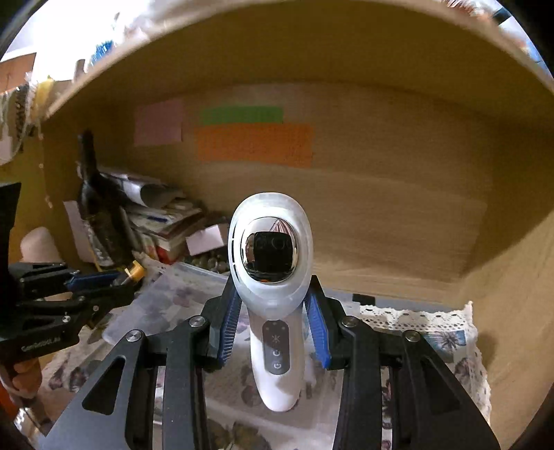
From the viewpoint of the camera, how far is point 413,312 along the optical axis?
26.7cm

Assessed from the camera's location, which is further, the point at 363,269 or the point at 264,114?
the point at 363,269

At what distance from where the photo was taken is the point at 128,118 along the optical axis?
360mm

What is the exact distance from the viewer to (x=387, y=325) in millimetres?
268

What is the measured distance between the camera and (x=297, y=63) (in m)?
0.216

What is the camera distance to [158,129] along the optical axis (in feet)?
1.159

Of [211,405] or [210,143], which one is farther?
[210,143]

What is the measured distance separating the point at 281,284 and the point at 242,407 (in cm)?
19.0

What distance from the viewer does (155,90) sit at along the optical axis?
29.1 cm

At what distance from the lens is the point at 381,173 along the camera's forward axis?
0.271m

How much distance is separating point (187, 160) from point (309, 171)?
0.225 meters

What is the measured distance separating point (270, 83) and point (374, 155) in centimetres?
18.4

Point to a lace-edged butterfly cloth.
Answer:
(446, 339)

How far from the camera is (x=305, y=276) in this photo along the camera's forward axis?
0.098m

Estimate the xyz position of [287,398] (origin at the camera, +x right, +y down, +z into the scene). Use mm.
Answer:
(11, 112, 109)

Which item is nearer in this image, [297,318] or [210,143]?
[297,318]

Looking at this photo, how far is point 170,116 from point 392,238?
0.449 m

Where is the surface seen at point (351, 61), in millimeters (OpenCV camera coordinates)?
(99, -207, 189)
